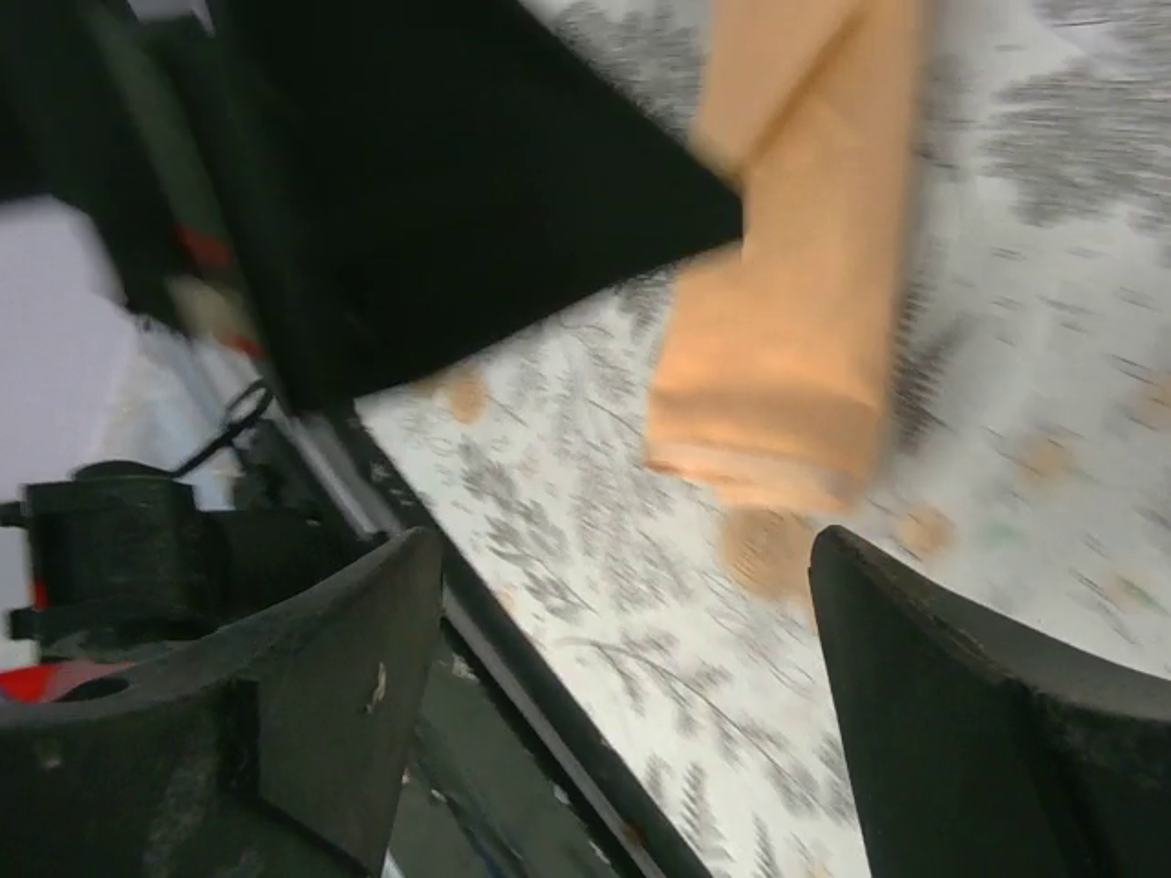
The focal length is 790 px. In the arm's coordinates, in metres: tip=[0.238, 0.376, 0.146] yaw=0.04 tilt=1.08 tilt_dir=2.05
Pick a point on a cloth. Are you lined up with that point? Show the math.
Cloth: at (774, 357)
Spot straight below the gripper: (899, 520)
Error right in the image ≈ -0.034 m
Error up in the image ≈ 0.054 m
Image right, in the arm's axes = (cos(yaw), sin(yaw)) = (cos(0.04), sin(0.04)) = (0.999, 0.040)
Image up, in the arm's axes = (-sin(yaw), cos(yaw)) = (-0.040, 0.999)
Move = error right × image right + error up × image up = -0.034 × (0.999, 0.040) + 0.054 × (-0.040, 0.999) = (-0.036, 0.053) m
New position = tip + move = (0.238, 0.376) + (-0.036, 0.053) = (0.202, 0.429) m
Length of the move = √((-0.036)² + 0.053²) = 0.064 m
Lined up (within 0.02 m)? 0.064 ≥ 0.02, so no
